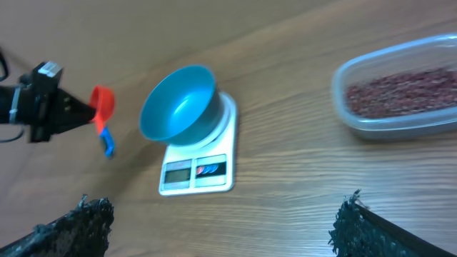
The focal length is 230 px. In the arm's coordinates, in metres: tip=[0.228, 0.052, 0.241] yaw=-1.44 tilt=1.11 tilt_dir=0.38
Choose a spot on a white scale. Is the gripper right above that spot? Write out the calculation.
White scale: pixel (198, 163)
Going straight down, the gripper lands: below the image
Gap right in the image: about -0.174 m
Gap up in the image: about 0.167 m
Image right, in the arm's axes = (cos(yaw), sin(yaw)) = (cos(-1.44), sin(-1.44)) = (0.130, -0.991)
Image up, in the arm's axes = (-sin(yaw), cos(yaw)) = (0.991, 0.130)
Move = gap right * image right + gap up * image up = -0.174 * (0.130, -0.991) + 0.167 * (0.991, 0.130) = (0.143, 0.194) m
Goal = tip + move = (0.228, 0.052) + (0.143, 0.194) = (0.371, 0.246) m
Length of the move = sqrt(0.143^2 + 0.194^2) = 0.241 m
Lined up (within 0.02 m)? 0.241 >= 0.02, so no
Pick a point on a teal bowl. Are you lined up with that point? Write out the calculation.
Teal bowl: pixel (183, 107)
Going straight down, the gripper lands: below the image
Gap right in the image: about -0.211 m
Gap up in the image: about 0.298 m
Image right, in the arm's axes = (cos(yaw), sin(yaw)) = (cos(-1.44), sin(-1.44)) = (0.130, -0.991)
Image up, in the arm's axes = (-sin(yaw), cos(yaw)) = (0.991, 0.130)
Move = gap right * image right + gap up * image up = -0.211 * (0.130, -0.991) + 0.298 * (0.991, 0.130) = (0.268, 0.248) m
Goal = tip + move = (0.228, 0.052) + (0.268, 0.248) = (0.496, 0.300) m
Length of the move = sqrt(0.268^2 + 0.248^2) = 0.365 m
Lined up (within 0.02 m)? 0.365 >= 0.02, so no
